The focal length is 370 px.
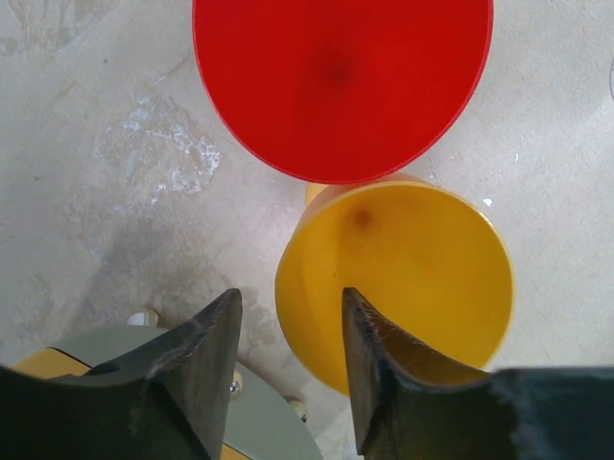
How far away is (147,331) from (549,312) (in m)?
0.32

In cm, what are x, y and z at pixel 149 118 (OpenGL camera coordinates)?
(-11.8, 8.4, -26.9)

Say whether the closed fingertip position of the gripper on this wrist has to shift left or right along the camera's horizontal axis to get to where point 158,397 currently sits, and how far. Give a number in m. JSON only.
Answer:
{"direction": "left", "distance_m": 0.018}

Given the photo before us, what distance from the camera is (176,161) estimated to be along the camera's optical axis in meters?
0.28

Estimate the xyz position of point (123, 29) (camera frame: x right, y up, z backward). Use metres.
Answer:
(-0.129, 0.139, -0.252)

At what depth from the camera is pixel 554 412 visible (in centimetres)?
3.1

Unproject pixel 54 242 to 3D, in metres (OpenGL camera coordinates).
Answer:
(-0.210, -0.008, -0.301)

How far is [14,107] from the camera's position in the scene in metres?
0.27

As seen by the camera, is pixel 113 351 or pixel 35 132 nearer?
pixel 113 351

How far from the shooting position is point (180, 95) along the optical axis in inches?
10.39

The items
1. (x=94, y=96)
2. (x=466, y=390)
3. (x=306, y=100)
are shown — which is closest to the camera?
(x=466, y=390)

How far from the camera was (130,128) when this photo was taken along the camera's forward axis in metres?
0.27

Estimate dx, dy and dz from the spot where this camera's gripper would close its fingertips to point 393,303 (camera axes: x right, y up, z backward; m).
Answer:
(0.045, -0.007, -0.020)

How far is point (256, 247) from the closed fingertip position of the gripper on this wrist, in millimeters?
154

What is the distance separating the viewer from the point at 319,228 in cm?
13.6

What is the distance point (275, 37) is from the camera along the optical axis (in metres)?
0.13

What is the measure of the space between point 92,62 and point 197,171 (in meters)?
0.10

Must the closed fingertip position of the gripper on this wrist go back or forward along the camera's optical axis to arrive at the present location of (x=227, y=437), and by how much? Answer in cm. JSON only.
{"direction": "forward", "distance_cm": 9.3}

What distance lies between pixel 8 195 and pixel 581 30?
0.43 m

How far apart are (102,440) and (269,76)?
4.43 inches

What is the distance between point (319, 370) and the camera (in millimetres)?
136

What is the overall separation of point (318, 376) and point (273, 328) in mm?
191

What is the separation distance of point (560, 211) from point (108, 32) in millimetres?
351

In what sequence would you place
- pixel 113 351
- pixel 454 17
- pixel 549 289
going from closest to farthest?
pixel 454 17
pixel 113 351
pixel 549 289

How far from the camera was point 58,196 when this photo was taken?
28.9cm

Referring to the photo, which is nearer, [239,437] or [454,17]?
[454,17]

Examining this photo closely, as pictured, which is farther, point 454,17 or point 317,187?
point 317,187
